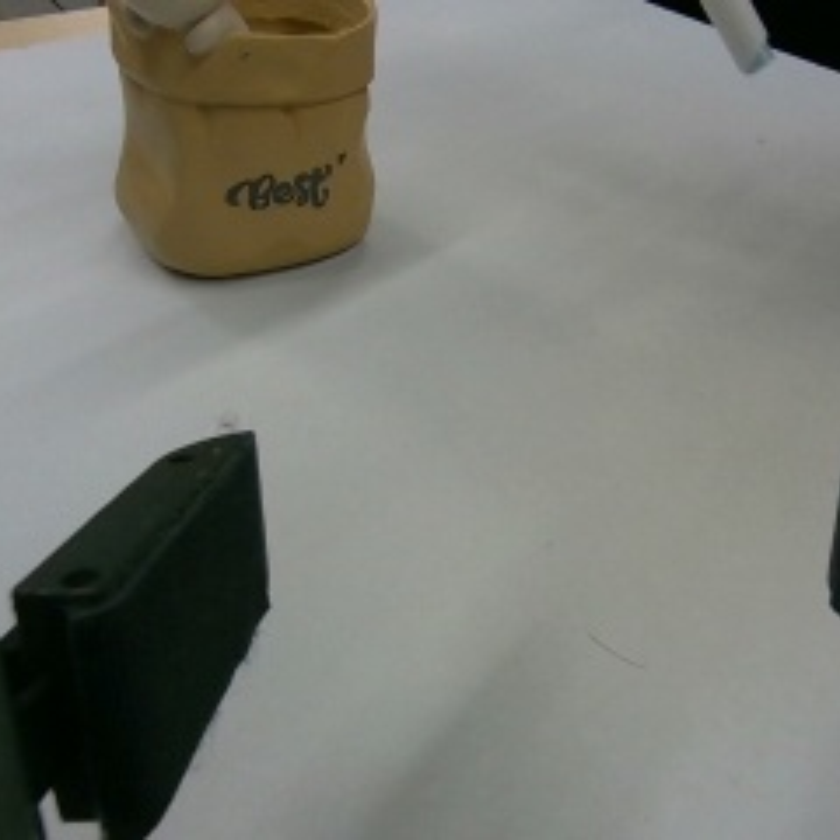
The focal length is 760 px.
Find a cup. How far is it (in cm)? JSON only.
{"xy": [243, 155], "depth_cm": 22.4}
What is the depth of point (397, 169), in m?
0.328
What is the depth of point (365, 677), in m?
0.160
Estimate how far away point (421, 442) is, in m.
0.212
